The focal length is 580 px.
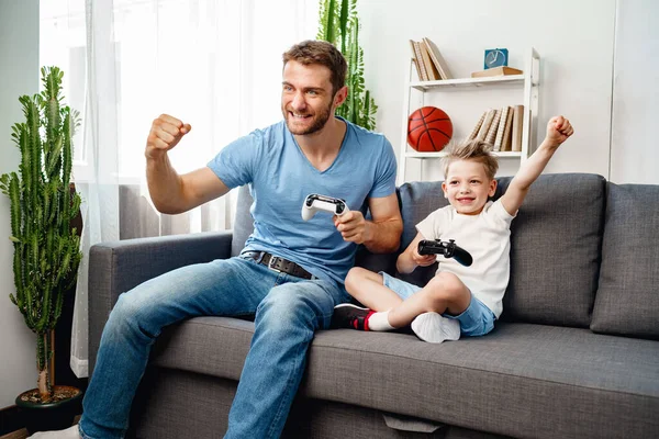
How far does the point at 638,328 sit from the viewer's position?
154 cm

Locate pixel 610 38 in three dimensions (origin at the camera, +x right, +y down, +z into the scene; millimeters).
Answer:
(1620, -1043, 3371)

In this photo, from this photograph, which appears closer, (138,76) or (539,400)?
(539,400)

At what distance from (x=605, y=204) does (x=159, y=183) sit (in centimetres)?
130

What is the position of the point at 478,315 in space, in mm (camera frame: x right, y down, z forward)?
(372, 240, 1458)

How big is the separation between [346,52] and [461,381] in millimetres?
2871

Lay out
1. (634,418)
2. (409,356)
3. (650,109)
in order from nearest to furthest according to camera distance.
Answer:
(634,418) < (409,356) < (650,109)

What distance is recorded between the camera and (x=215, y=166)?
1781mm

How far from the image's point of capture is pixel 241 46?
2.81 m

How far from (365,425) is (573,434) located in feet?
1.53

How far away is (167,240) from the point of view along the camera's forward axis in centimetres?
187

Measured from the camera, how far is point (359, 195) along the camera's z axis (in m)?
1.79

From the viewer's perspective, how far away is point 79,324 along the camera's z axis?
6.47ft

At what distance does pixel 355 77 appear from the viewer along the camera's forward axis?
12.1ft

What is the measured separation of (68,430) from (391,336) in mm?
1084

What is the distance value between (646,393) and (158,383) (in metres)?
1.21

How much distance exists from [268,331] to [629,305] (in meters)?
0.96

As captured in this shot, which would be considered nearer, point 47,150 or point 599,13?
point 47,150

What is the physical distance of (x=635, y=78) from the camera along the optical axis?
131 inches

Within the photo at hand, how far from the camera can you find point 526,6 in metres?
3.55

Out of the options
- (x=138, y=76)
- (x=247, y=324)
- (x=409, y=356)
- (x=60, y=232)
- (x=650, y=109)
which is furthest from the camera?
(x=650, y=109)

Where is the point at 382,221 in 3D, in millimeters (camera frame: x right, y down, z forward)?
(168, 5, 1842)

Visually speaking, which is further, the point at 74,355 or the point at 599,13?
the point at 599,13
